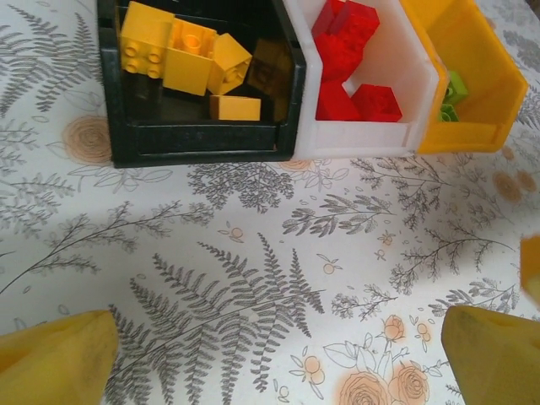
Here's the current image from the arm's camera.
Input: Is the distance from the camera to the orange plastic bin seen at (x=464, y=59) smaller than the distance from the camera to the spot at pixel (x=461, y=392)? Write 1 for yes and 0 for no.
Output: 0
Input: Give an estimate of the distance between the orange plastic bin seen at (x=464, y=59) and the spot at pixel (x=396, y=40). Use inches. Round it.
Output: 5 in
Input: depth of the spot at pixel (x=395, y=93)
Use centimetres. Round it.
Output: 29 cm
